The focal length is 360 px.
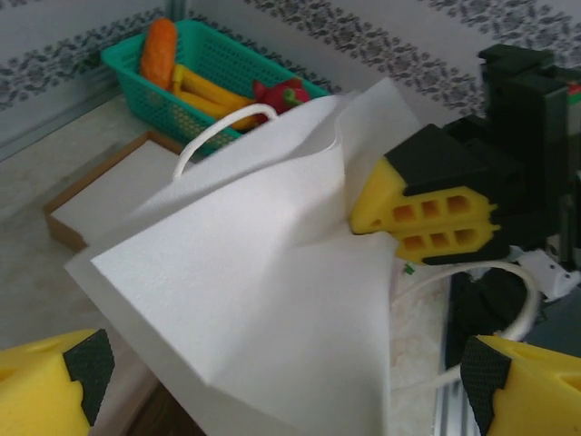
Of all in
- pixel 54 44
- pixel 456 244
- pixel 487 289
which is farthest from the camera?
pixel 54 44

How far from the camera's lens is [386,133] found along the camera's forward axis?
199 millimetres

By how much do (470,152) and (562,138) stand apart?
0.033m

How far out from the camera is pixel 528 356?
0.256 ft

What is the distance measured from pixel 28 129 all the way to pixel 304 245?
0.601 m

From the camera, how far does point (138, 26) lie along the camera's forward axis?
2.304 ft

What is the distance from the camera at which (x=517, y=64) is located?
14.8cm

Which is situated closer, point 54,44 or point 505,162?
point 505,162

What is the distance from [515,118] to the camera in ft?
0.484

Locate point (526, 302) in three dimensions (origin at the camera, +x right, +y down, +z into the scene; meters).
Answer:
(0.315, 0.107, 0.461)

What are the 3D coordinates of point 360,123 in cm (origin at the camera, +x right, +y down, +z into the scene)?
(4.0, -5.2, 18.9)

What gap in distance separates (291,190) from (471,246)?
90 mm

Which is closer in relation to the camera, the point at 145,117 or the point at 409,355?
the point at 409,355

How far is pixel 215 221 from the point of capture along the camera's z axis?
13.5cm

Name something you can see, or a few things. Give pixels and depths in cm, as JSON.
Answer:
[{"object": "flat brown-edged box", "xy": [100, 195], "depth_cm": 48.1}]

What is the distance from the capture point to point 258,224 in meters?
0.151

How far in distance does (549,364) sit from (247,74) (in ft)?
2.487

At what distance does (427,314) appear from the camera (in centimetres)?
57.6
